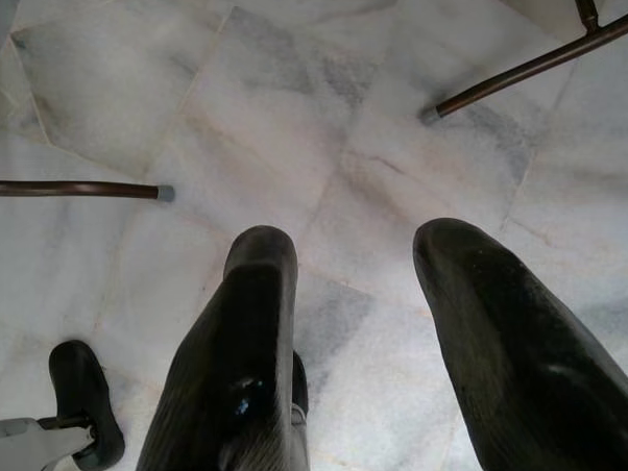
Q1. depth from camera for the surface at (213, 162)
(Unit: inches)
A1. 26.3

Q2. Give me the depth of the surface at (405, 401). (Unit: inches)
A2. 25.0

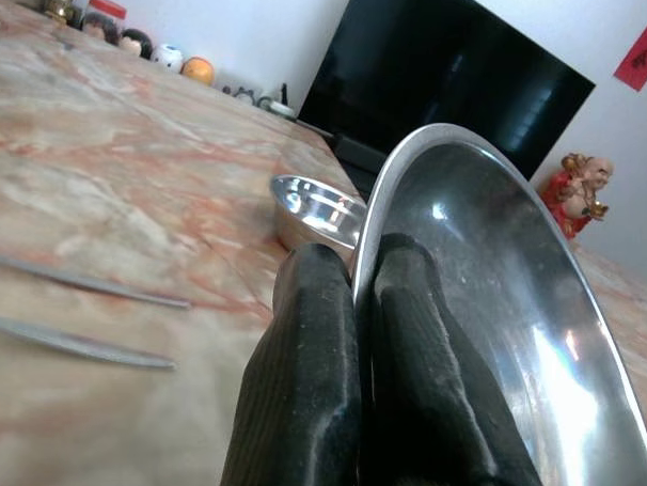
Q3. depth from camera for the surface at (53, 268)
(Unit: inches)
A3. 10.3

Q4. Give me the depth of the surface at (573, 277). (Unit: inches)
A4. 8.5

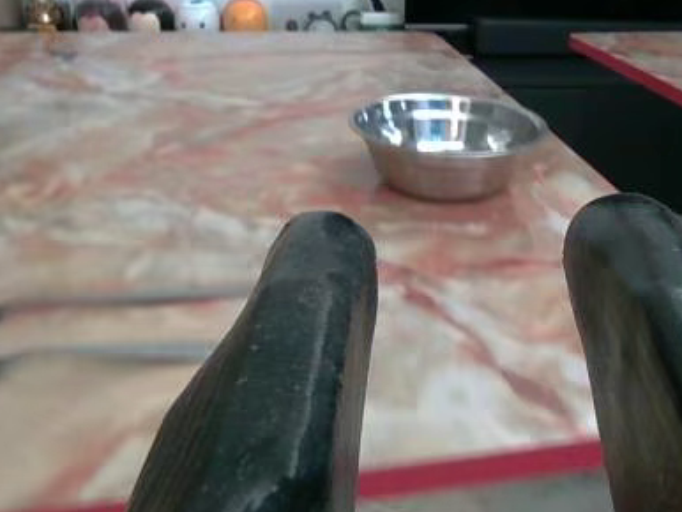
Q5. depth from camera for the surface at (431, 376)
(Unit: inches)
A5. 13.3

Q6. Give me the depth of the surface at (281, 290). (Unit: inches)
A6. 3.1

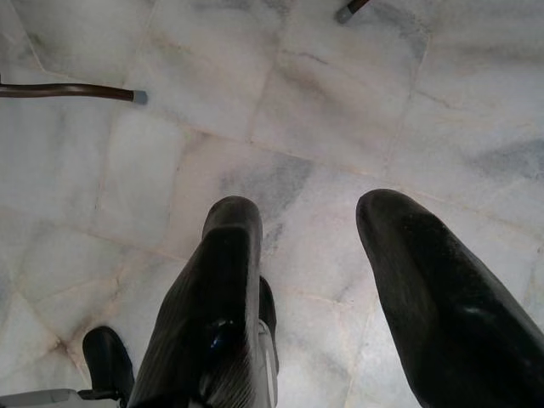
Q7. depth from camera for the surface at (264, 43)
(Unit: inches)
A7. 26.9

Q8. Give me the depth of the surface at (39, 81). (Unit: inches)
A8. 27.4

